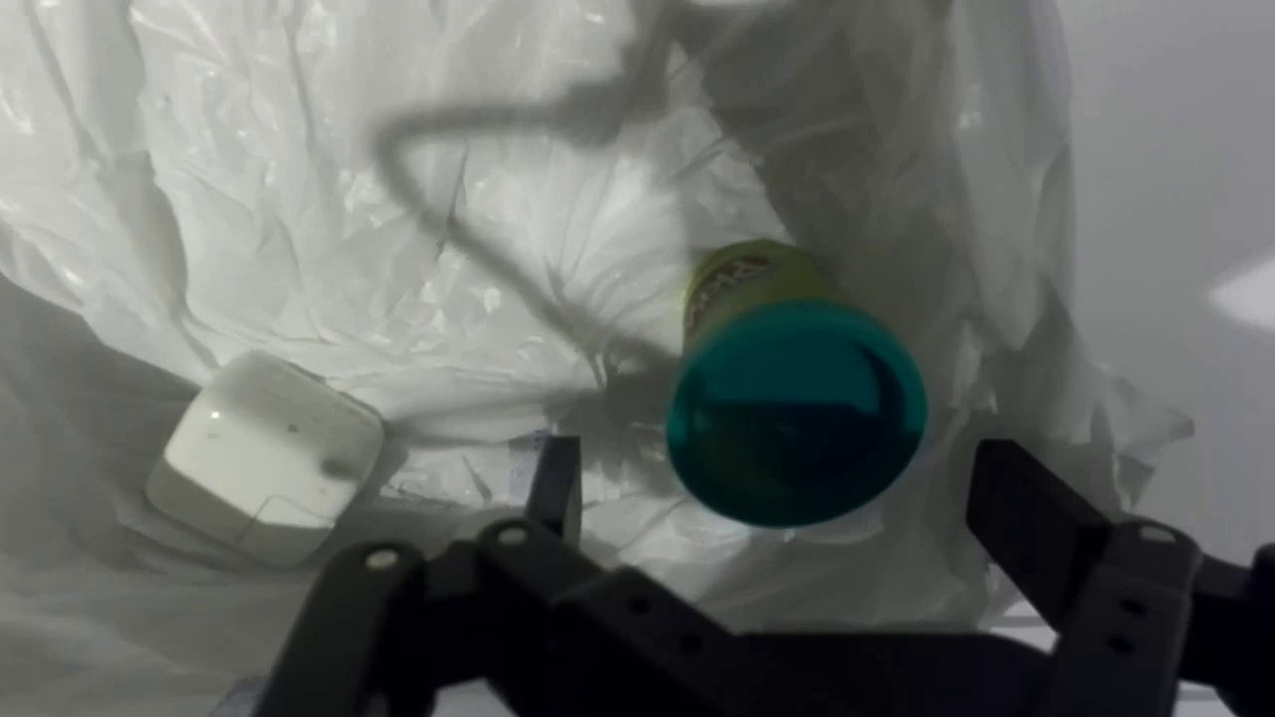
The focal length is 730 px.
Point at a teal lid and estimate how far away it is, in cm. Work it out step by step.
Position in the image: (797, 407)
Opposite edges: (677, 472), (909, 356)
Span in the image = √((909 - 677)² + (472 - 356)²) = 259 px
Real span ≈ 5.0 cm
Depth = focal length · real span / span in the image = 730 · 5.0 / 259 = 14.1 cm
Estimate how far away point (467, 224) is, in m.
0.182
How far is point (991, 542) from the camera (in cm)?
15.1
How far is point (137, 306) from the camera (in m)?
0.188
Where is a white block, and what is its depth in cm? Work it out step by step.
Position in the image: (265, 459)
Opposite edges: (183, 414), (352, 507)
Span in the image = √((352 - 183)² + (507 - 414)²) = 193 px
Real span ≈ 4.7 cm
Depth = focal length · real span / span in the image = 730 · 4.7 / 193 = 17.8 cm
